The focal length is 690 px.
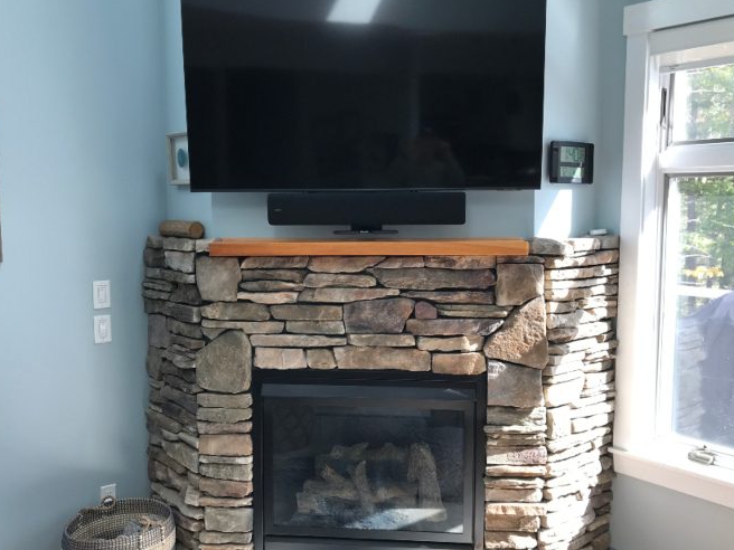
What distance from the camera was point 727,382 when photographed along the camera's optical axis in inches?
88.6

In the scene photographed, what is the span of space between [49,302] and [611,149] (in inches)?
78.5

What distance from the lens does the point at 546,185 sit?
2.25 meters

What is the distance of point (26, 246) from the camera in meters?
2.26

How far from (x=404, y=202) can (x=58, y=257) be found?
1.19 meters

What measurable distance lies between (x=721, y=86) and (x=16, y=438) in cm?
256

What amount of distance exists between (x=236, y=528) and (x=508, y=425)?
3.17 feet

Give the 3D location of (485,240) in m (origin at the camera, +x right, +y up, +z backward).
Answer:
(0.36, 0.10, -2.09)

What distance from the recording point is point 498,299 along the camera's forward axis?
2145 mm

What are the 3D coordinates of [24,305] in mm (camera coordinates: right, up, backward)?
(-1135, -102, -2268)

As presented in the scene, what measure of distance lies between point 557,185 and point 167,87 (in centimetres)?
143

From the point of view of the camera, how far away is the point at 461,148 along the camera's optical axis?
6.97 ft

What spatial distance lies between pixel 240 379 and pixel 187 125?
2.75 feet

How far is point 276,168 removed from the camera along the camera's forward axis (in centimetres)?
217

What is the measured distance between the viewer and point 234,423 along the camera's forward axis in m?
2.26

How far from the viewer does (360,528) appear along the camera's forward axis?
7.62 ft

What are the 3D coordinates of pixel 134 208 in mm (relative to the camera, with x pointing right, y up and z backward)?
(-841, 241, -2487)

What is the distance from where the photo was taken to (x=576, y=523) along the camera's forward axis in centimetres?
232
